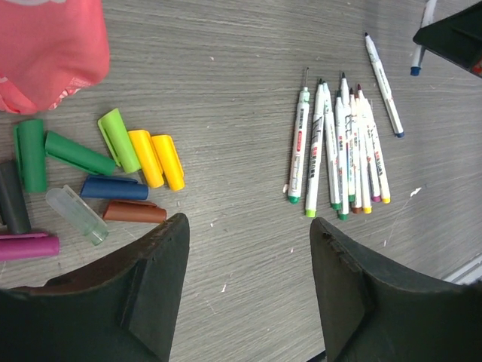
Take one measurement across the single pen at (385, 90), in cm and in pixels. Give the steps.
Physical size ≈ 13.0 cm
Edge pixels: (366, 33), (401, 137)
Size in pixels = √((401 − 366)² + (137 − 33)²) = 110 px
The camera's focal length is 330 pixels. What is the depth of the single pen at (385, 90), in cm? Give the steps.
Distance = focal length × physical size ÷ size in pixels = 330 × 13.0 ÷ 110 = 39.0 cm
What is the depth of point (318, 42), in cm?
31.4
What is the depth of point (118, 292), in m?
0.071
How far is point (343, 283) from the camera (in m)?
0.092
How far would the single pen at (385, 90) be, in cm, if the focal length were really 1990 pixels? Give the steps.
Distance = focal length × physical size ÷ size in pixels = 1990 × 13.0 ÷ 110 = 235.2 cm
